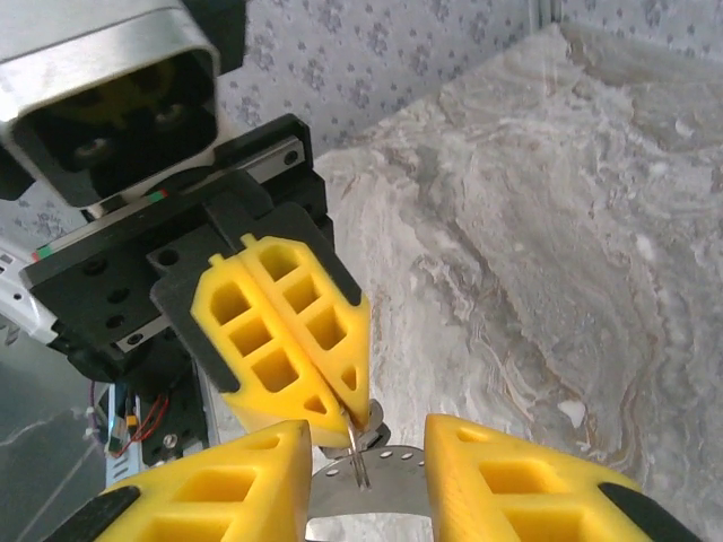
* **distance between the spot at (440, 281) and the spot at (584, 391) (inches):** 6.9
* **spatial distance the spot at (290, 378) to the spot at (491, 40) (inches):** 31.8
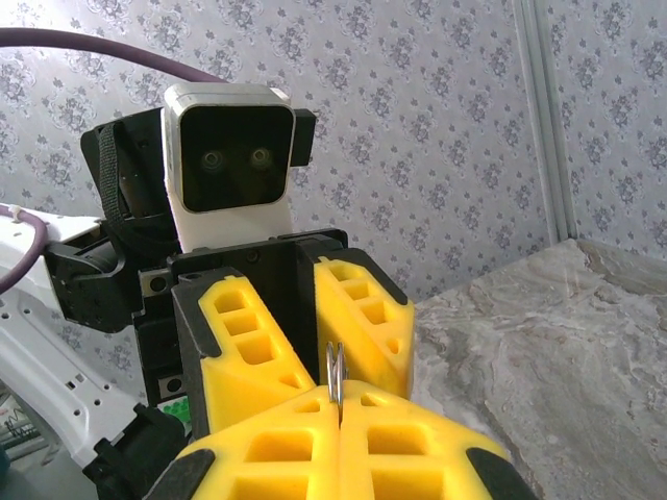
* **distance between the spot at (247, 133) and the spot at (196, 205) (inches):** 1.4
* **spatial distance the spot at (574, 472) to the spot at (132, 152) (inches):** 17.6
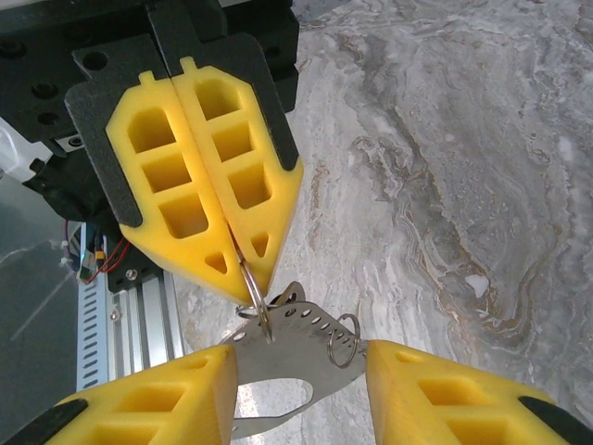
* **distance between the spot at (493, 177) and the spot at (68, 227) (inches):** 22.3
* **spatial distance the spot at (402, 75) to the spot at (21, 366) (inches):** 23.7
